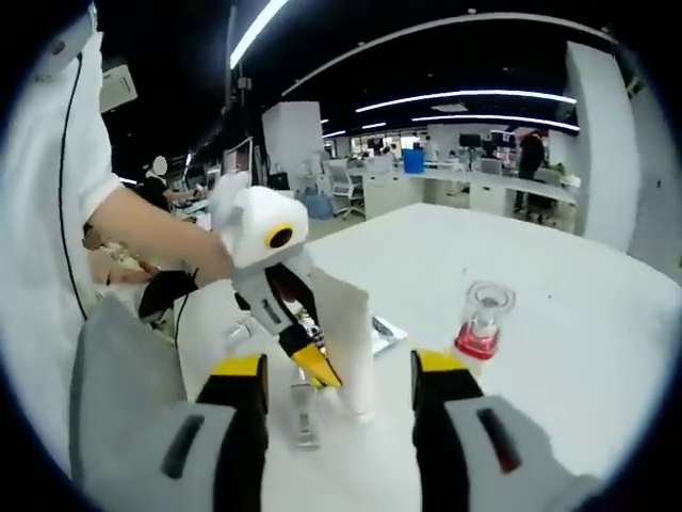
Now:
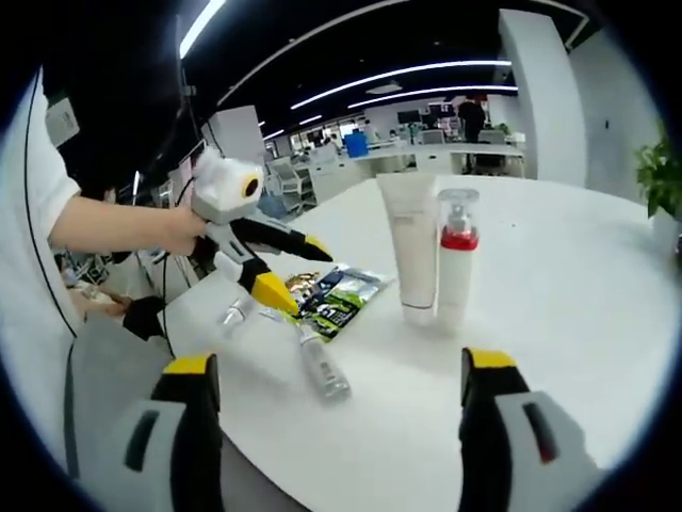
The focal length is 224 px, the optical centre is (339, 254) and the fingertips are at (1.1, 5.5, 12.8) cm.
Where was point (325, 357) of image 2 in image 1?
[308, 408]
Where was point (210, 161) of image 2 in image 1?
[232, 193]
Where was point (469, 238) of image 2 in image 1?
[487, 347]
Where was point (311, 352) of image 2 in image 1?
[295, 400]
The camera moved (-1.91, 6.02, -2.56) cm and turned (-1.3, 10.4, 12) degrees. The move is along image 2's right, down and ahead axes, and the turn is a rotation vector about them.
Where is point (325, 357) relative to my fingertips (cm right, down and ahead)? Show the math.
Match in image 1: (308, 408)
Lens distortion: too large to triangulate
Depth by eye ≈ 22.6 cm
Right of the camera ≈ -1.5 cm
Down from the camera ≈ 11.2 cm
From the fingertips = (right, down, depth) - fingertips = (-1.5, 11.2, 22.6) - (1.1, 5.5, 12.8) = (-2.6, 5.7, 9.8) cm
Would closing now pinch that exact spot? no
